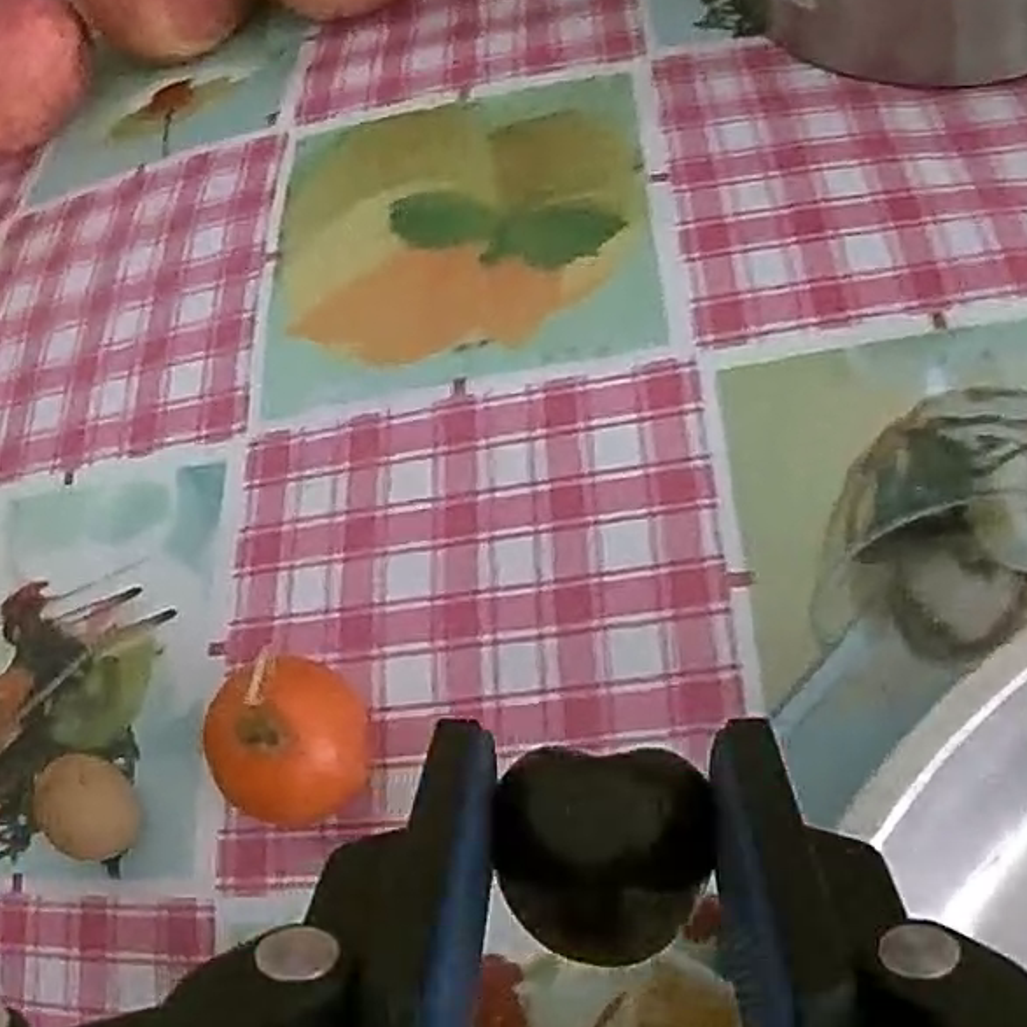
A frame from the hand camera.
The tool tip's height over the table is 8.9 centimeters.
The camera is 21.7 centimeters above the table.
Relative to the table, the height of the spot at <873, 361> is 0.0 centimeters.
